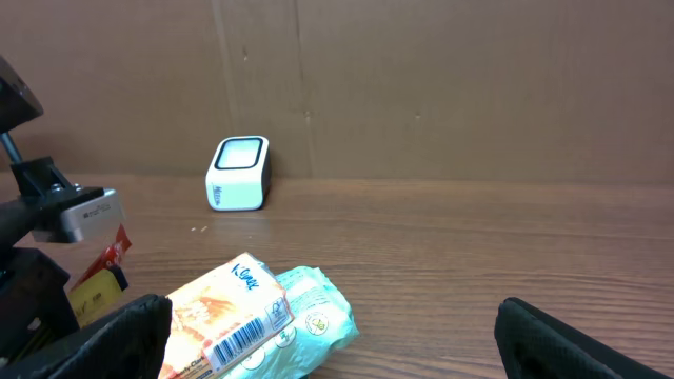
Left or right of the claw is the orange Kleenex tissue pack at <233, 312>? left
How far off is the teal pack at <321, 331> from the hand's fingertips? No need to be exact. about 10 cm
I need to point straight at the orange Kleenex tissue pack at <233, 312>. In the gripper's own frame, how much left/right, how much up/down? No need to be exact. left 5 cm and down 6 cm
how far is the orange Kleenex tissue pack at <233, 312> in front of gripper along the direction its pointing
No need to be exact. about 6 cm
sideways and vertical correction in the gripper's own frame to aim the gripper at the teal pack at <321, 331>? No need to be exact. left 1 cm and down 8 cm
